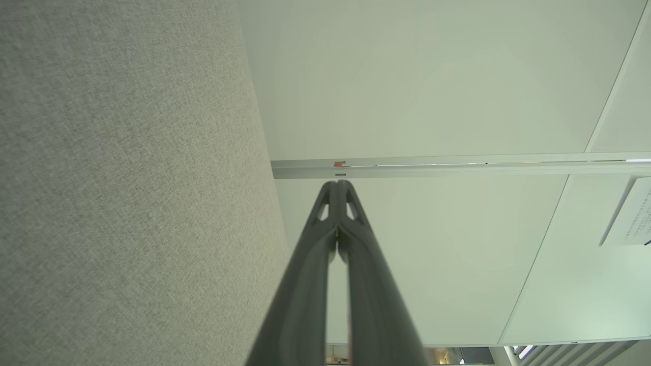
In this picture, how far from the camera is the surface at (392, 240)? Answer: The depth of the surface at (392, 240) is 87.5 cm.
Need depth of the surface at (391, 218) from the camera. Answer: From where the picture was taken, the surface at (391, 218) is about 84.0 cm away.
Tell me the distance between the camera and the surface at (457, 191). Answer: The surface at (457, 191) sits 77.9 cm from the camera.
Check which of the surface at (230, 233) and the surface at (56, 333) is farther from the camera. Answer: Given the surface at (230, 233) and the surface at (56, 333), the farther one from the lens is the surface at (230, 233).
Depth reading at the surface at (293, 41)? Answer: The surface at (293, 41) lies at roughly 63.6 cm from the camera.
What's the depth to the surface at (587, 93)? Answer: The estimated depth of the surface at (587, 93) from the camera is 61.8 cm.
